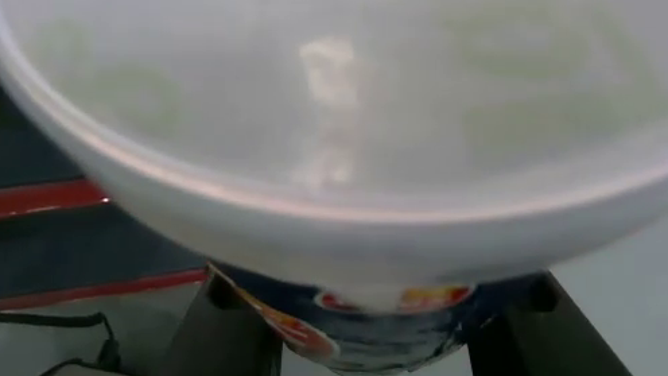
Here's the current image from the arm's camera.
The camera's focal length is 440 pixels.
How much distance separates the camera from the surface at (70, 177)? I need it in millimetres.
I'd estimate 592 mm.

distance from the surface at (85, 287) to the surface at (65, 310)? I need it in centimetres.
Roughly 7.2 cm.

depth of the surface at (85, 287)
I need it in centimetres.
I'd estimate 93.3 cm.

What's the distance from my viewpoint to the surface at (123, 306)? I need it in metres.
Close to 0.964 m.

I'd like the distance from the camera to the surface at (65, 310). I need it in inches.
Estimated at 37.1 in.

